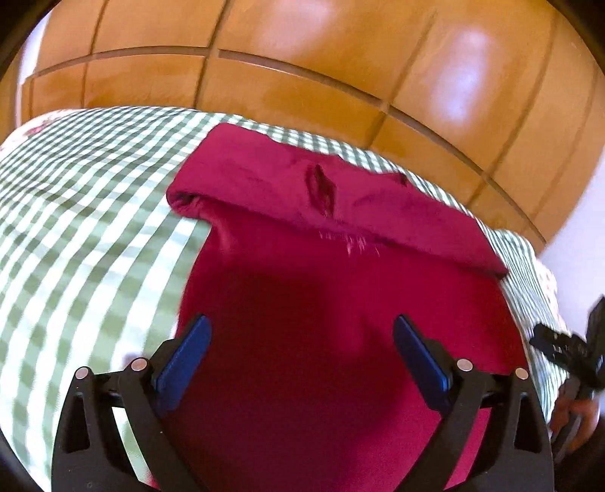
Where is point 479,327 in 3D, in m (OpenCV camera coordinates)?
(0.195, 0.082, 0.195)

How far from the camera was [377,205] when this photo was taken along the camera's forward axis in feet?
0.791

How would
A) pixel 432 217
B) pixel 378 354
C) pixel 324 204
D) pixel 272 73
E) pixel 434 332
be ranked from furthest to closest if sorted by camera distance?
pixel 272 73, pixel 432 217, pixel 324 204, pixel 434 332, pixel 378 354

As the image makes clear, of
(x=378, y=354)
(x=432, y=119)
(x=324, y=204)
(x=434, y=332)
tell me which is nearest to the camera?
(x=378, y=354)

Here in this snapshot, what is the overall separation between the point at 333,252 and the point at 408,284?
8.0cm

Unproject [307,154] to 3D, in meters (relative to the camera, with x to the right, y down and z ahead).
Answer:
(0.005, -0.140, 0.312)

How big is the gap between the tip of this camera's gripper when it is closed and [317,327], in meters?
0.021

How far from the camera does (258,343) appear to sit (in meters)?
0.123

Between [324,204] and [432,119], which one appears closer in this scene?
[324,204]

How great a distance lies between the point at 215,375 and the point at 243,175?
16.1cm

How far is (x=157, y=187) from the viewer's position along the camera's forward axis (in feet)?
0.622

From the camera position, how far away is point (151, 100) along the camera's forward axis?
14.34 inches

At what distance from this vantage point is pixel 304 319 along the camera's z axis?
0.476ft

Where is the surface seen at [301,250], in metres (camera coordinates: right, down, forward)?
(-0.001, -0.003, 0.188)

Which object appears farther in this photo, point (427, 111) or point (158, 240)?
point (427, 111)

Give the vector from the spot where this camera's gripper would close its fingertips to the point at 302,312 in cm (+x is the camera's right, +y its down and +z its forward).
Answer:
(0.0, 0.3, 1.9)

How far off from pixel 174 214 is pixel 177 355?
5.48 inches

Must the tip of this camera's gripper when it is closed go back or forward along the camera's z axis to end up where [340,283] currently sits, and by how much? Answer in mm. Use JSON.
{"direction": "forward", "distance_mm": 48}

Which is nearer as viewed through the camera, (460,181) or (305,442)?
(305,442)

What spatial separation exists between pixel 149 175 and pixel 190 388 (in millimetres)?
211

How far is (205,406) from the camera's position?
0.088 m

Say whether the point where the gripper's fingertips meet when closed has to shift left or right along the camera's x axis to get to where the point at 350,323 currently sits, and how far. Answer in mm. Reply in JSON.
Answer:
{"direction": "right", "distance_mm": 33}

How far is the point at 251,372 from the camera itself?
0.110 meters

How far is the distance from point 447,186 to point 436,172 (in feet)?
0.207

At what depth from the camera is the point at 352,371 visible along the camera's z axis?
0.129 metres

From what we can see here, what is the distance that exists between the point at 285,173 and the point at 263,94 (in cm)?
29.9

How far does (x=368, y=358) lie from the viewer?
13.9 cm
